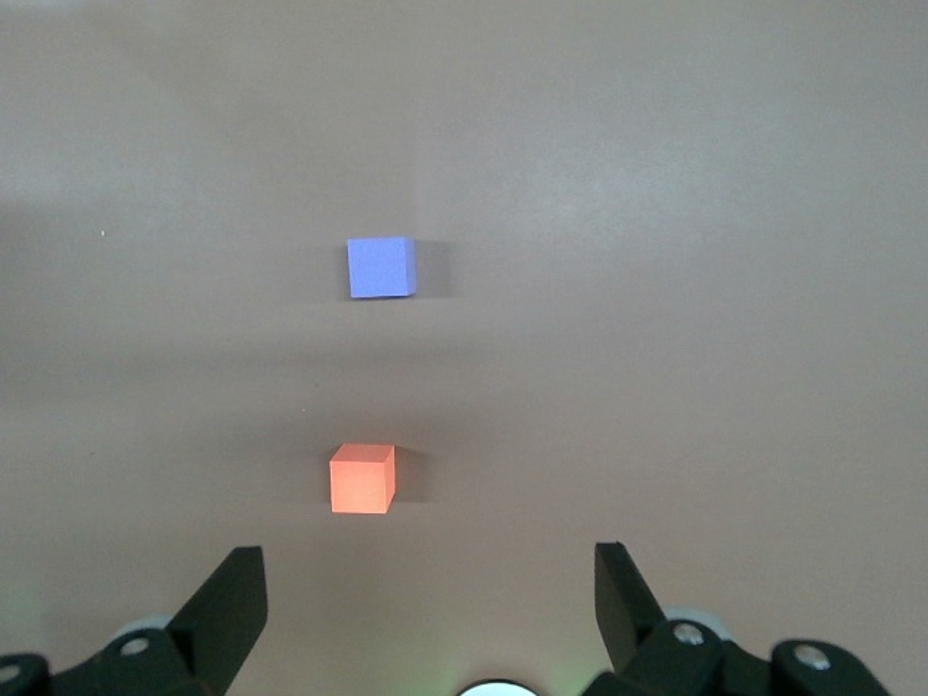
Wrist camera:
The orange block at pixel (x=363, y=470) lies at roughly 0.624 m from the camera.
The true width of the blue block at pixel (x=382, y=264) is 0.068 m.
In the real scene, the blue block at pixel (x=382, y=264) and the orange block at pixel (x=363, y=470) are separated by 0.228 m, point to point.
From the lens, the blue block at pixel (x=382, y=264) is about 0.581 m away.
